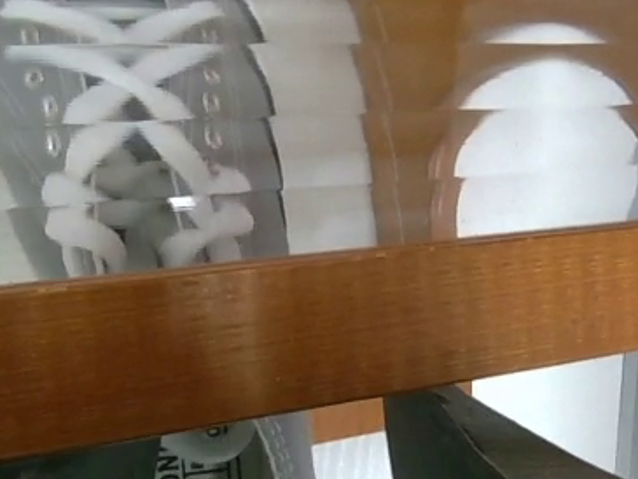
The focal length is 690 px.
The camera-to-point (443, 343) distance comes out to 11 cm.
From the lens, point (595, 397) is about 30 cm away.
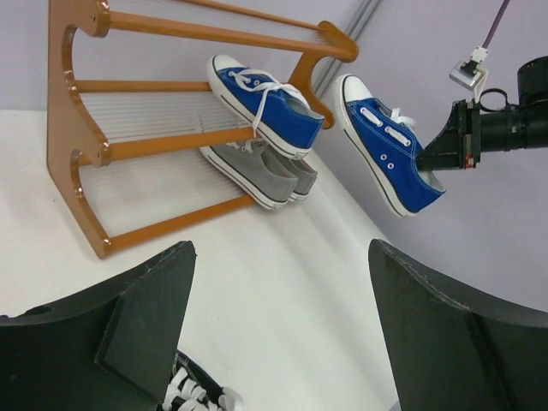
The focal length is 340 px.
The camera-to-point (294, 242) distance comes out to 65 cm.
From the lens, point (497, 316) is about 6 cm away.
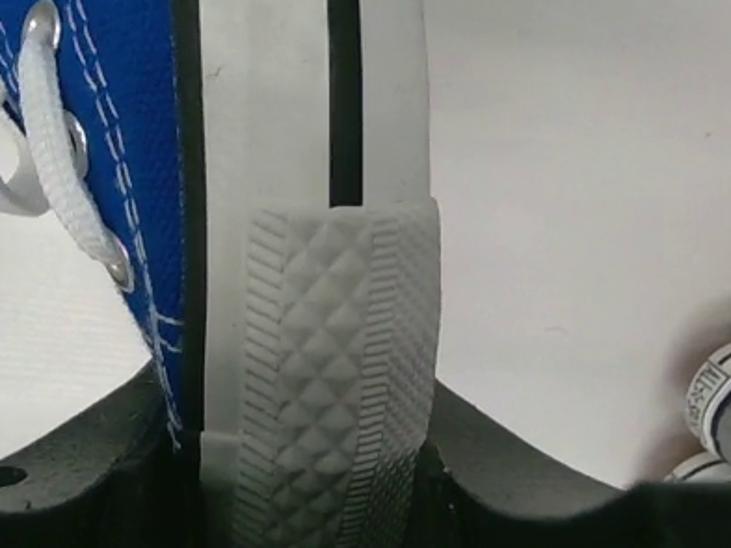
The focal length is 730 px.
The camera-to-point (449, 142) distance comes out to 33 cm.
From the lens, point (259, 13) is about 7 cm away.
